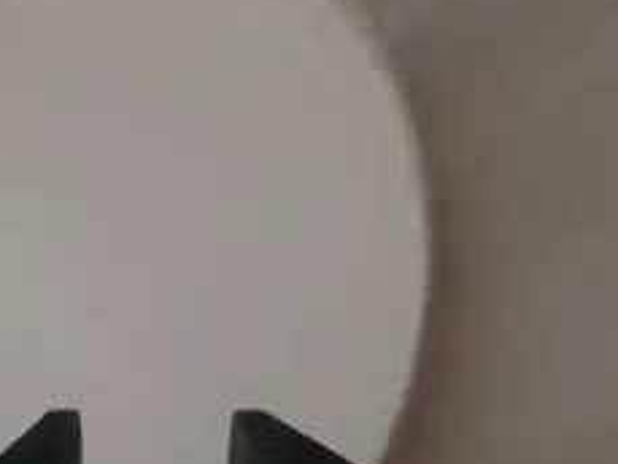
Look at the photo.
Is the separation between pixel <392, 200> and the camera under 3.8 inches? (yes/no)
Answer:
no
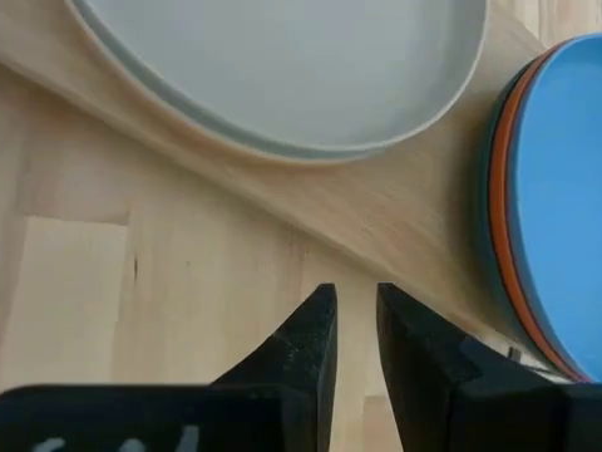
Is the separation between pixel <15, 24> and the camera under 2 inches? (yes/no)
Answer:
no
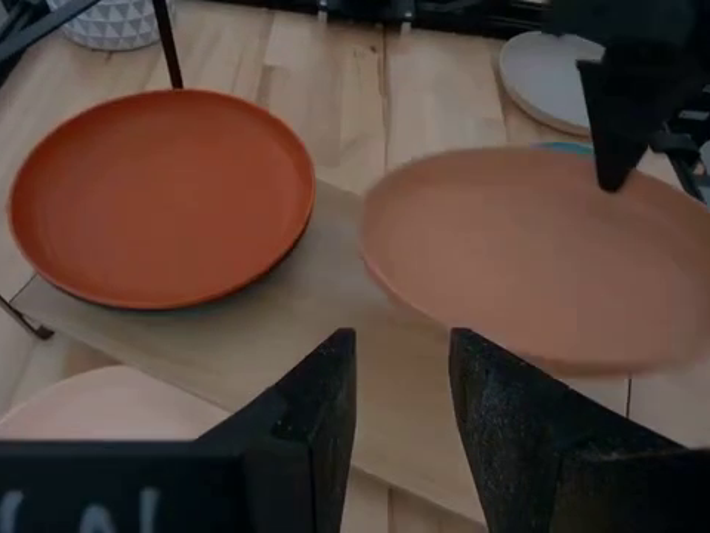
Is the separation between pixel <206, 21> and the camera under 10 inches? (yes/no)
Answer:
no
